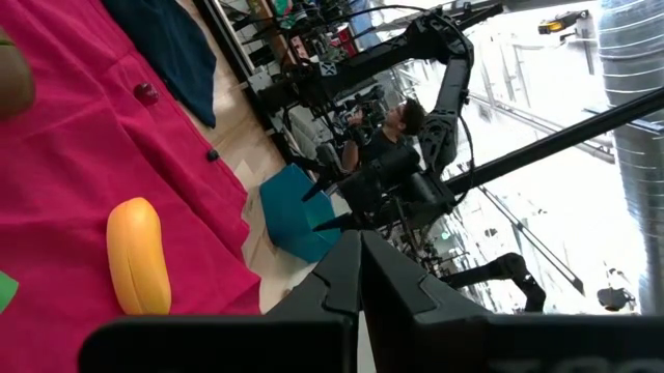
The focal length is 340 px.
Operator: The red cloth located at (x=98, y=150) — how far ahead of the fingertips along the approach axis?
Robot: Looks like 155 millimetres.
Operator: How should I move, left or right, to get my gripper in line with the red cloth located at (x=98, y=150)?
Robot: The red cloth located at (x=98, y=150)? left.
